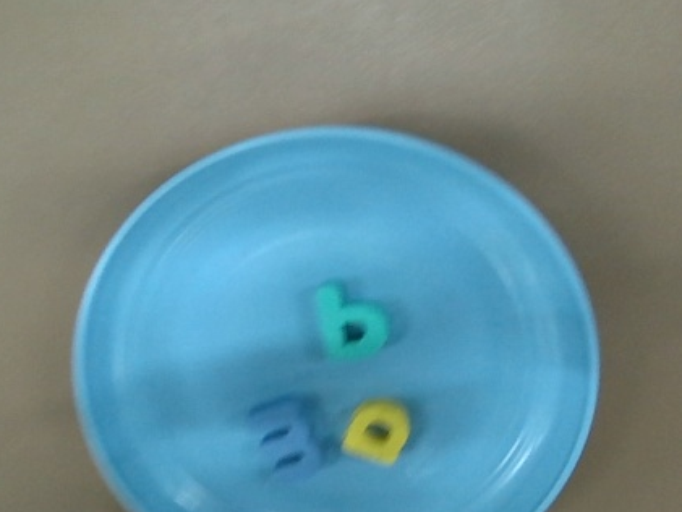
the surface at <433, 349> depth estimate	9.8 inches
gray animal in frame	no
